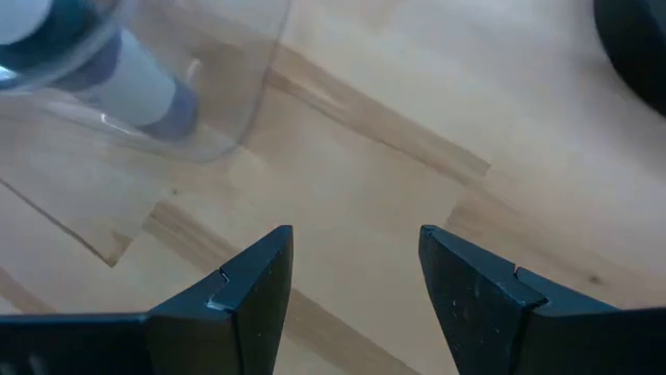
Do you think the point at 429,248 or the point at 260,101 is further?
the point at 260,101

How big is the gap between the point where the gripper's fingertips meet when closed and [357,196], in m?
0.060

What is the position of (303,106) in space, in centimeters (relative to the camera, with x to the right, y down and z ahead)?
(-1.5, -4.2, 17.8)

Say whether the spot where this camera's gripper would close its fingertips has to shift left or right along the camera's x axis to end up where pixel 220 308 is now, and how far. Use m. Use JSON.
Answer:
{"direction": "left", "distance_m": 0.030}

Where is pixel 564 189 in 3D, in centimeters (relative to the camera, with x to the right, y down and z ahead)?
(10.9, 0.1, 15.9)

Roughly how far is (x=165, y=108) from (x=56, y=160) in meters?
0.086

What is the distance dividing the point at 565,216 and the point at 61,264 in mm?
251

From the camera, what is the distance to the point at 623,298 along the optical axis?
148 mm

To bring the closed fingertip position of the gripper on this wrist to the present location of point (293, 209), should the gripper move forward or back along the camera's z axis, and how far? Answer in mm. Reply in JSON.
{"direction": "forward", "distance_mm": 60}

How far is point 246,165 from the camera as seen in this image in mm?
176

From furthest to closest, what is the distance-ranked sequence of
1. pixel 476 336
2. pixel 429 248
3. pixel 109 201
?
pixel 109 201
pixel 429 248
pixel 476 336

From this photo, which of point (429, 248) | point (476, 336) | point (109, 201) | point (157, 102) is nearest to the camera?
point (476, 336)

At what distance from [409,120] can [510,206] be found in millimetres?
63

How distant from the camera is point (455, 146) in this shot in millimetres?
167

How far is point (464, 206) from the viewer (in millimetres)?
162

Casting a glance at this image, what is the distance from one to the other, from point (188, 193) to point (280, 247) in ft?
0.350

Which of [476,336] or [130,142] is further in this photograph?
[130,142]

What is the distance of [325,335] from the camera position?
6.19 inches

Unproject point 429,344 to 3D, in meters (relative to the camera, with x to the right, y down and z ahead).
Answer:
(0.044, 0.071, 0.152)

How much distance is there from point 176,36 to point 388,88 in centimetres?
12.4

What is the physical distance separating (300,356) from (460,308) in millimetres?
102

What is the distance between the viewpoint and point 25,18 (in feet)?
0.293

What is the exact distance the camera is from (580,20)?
172 mm

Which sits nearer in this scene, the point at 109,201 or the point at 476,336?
the point at 476,336

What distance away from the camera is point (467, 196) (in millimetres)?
162

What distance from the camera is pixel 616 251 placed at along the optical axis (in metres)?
0.152

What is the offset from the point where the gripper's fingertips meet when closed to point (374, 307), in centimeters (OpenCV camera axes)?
(0.9, 3.8, 4.8)
